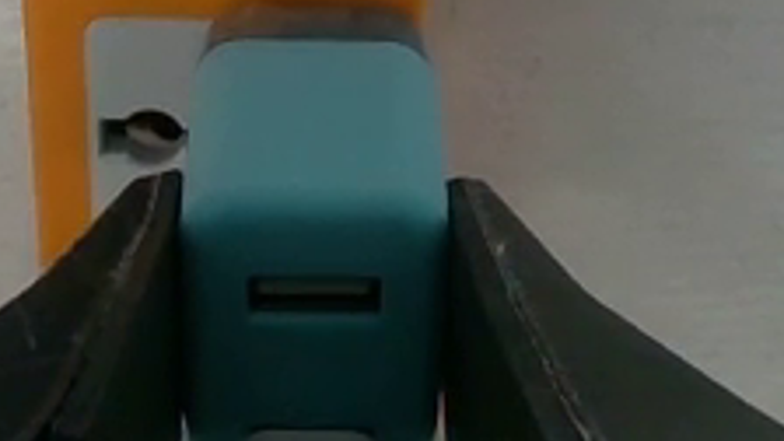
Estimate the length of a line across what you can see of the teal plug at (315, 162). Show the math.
Actual size: about 4.6 cm
Edge pixels: (315, 12), (315, 428)
Size in pixels = 428 - 12 = 416 px
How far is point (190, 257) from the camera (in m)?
0.134
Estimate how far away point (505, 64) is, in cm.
19.9
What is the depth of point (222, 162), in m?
0.136
